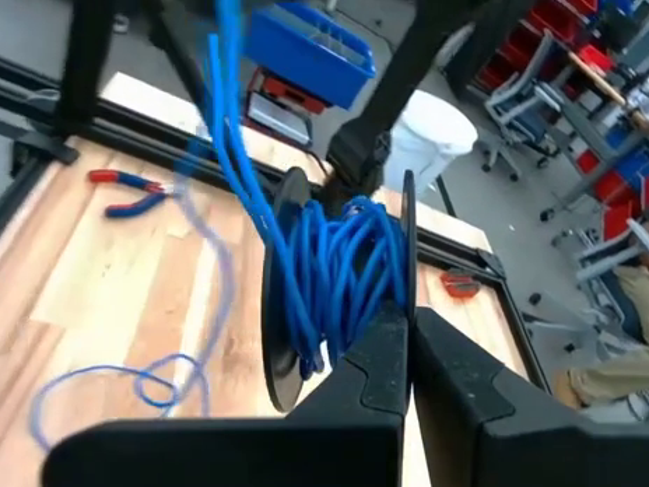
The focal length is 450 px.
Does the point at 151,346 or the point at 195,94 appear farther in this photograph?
the point at 195,94

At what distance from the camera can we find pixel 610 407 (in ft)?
6.890

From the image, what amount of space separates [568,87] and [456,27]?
12.530 ft

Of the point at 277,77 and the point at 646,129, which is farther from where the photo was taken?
the point at 646,129

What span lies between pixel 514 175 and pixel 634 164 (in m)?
0.897

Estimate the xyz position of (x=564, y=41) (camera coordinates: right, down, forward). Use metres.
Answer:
(2.025, -1.709, 3.639)

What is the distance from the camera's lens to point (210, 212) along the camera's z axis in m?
0.616

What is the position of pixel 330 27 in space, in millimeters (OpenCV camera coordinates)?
(33, -1018, 2137)

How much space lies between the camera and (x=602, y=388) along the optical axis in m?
1.854

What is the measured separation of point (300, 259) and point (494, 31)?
4472mm

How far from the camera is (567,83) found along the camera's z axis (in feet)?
11.889

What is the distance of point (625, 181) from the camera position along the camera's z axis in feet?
9.811

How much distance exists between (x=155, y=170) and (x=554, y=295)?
256.9 cm

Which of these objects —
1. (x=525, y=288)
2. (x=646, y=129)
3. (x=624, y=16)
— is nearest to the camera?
(x=525, y=288)

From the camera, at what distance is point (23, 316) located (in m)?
0.418

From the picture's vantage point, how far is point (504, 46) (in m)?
3.996

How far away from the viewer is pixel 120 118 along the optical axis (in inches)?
24.90

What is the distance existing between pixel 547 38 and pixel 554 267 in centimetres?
184.2

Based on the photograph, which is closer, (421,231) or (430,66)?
(430,66)

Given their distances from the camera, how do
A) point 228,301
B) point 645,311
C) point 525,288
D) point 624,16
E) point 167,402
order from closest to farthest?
point 167,402 → point 228,301 → point 645,311 → point 525,288 → point 624,16

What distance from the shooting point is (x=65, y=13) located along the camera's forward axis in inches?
84.06

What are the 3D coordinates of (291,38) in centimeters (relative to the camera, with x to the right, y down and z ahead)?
(-13.1, -84.1, 187.6)

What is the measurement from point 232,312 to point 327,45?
170.2cm
